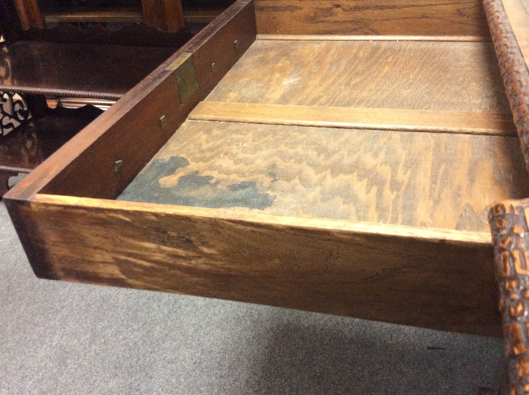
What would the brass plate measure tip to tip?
6.9 centimetres.
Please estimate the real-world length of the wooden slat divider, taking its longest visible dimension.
46.3 centimetres.
